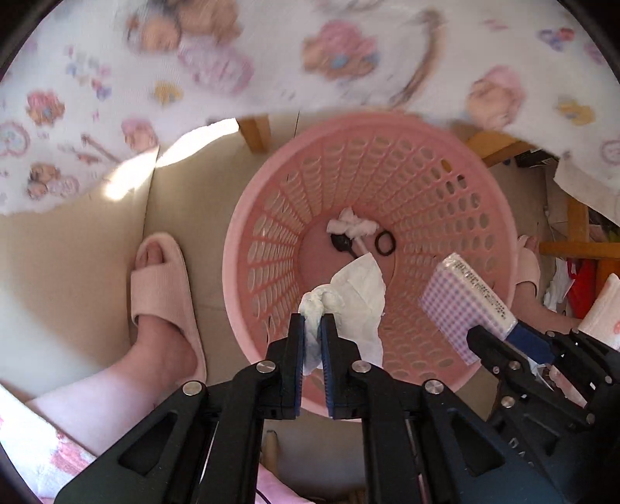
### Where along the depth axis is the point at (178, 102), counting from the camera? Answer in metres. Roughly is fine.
about 0.07 metres

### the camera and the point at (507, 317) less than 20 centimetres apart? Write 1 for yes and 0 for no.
1

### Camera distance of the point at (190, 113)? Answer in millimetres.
about 80 millimetres

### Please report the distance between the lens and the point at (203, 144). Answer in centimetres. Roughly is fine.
about 35 centimetres

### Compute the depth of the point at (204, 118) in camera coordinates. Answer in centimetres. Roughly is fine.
about 8 centimetres

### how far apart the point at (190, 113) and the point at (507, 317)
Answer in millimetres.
about 211 millimetres

